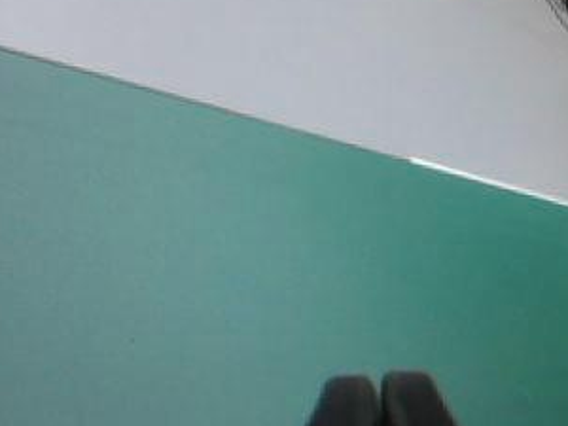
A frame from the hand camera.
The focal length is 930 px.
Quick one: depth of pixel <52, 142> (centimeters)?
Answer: 55.9 cm
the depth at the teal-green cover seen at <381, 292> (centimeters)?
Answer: 68.7 cm
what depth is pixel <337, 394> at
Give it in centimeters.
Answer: 10.9 cm
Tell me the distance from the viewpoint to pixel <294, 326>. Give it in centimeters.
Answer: 60.5 cm
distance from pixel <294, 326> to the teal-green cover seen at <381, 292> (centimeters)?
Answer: 10.5 cm
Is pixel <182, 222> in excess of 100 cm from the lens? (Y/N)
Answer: N
